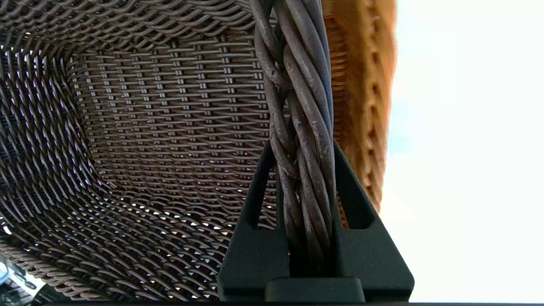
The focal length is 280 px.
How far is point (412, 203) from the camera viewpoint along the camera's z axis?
34.2 cm

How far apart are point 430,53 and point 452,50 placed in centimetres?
2.1

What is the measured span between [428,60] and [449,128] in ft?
0.267

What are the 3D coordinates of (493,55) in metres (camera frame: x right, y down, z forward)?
(0.245, -0.106, 0.256)

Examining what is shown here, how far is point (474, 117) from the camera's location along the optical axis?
0.283 m

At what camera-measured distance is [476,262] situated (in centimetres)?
35.8

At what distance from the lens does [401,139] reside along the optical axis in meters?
0.309

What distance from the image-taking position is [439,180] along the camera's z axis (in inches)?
12.65

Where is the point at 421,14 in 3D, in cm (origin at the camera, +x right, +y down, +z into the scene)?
(17.3, -14.6, 25.6)

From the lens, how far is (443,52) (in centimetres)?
26.4

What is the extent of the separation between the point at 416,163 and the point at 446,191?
56 mm

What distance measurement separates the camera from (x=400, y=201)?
1.130ft

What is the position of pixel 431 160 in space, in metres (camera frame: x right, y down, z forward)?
(0.219, -0.002, 0.313)

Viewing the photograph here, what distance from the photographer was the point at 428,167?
317 mm

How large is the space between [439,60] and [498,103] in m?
0.080

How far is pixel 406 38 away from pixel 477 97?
0.101m

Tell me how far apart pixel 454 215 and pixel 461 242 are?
4.8cm

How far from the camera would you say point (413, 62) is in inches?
10.75
